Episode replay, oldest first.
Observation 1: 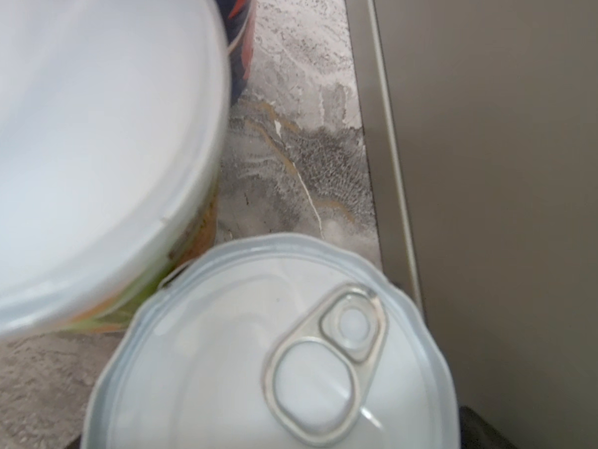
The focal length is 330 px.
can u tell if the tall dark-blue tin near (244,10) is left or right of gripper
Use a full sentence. From the hand's current position, the tall dark-blue tin near (244,10) is to the left.
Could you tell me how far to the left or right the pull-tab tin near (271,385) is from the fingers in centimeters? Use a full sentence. To be in line with the pull-tab tin near (271,385), the fingertips should slide 0.2 centimetres to the left.
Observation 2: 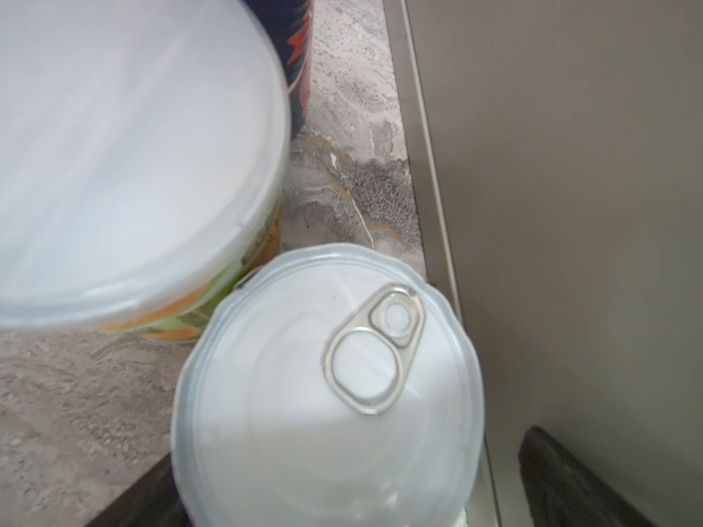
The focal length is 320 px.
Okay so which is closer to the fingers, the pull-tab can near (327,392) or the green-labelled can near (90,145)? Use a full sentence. For the pull-tab can near (327,392) versus the green-labelled can near (90,145), the item nearer the tool tip is the pull-tab can.
